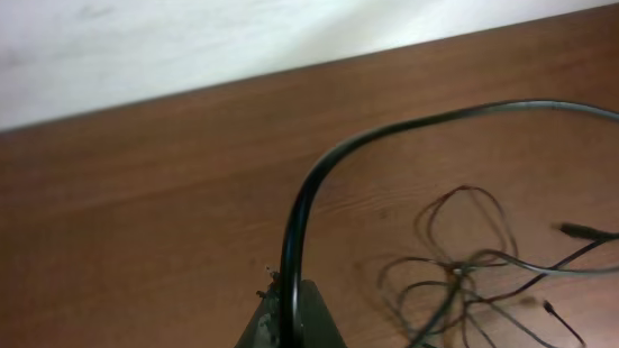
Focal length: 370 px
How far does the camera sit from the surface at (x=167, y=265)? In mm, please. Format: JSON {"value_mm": 467}
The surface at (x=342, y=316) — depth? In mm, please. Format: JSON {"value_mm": 459}
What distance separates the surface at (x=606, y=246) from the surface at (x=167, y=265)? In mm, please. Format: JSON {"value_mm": 599}
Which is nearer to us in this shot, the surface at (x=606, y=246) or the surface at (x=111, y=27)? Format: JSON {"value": "surface at (x=111, y=27)"}
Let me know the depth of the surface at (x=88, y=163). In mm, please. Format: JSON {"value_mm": 509}
